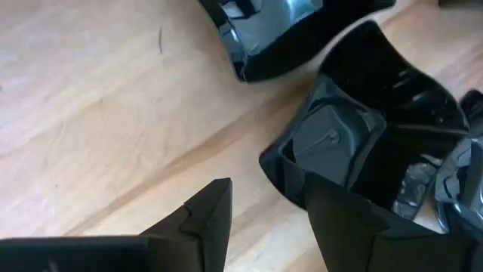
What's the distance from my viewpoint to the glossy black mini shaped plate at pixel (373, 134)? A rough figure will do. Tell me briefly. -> Close to 5 in.
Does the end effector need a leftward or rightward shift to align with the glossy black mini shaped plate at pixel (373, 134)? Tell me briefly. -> Hmm, right.
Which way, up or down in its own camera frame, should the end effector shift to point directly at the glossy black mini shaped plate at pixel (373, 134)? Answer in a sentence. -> Go up to aim at the glossy black mini shaped plate at pixel (373, 134).
